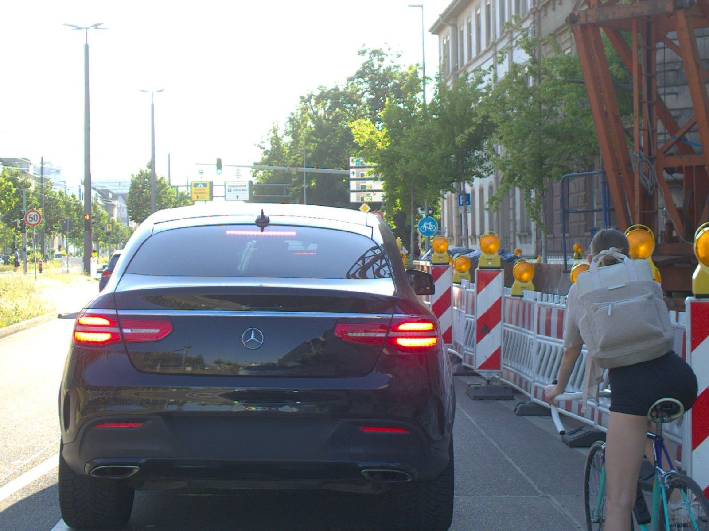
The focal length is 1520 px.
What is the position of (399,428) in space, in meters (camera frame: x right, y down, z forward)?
(0.21, 0.75, 7.01)

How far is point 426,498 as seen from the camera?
7.65m

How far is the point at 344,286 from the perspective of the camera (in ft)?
23.8

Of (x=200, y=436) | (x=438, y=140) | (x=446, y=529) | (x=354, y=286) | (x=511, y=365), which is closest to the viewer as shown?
(x=200, y=436)

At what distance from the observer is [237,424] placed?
699cm

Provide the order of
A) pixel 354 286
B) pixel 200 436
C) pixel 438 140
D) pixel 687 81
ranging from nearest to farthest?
pixel 200 436, pixel 354 286, pixel 687 81, pixel 438 140

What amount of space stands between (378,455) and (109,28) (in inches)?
2706

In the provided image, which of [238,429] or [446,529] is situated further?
[446,529]

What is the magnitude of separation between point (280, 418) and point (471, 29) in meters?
63.5

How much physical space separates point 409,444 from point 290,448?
556 mm

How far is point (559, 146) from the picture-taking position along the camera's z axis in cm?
3094

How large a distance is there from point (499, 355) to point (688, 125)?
353 centimetres

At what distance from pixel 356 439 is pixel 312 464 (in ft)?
0.83

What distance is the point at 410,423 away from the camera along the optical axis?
6977 mm

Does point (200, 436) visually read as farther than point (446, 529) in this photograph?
No

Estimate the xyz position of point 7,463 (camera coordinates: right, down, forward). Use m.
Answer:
(-2.37, 1.35, 10.34)

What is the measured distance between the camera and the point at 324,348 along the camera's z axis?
22.9 ft

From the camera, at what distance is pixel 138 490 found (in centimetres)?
791

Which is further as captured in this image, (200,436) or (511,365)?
(511,365)

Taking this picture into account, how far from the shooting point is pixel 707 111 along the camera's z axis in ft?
49.0

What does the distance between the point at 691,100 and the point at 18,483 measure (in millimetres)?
10582

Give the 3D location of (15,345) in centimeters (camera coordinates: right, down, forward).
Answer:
(-499, 117, 2228)

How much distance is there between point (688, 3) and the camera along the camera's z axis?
575 inches
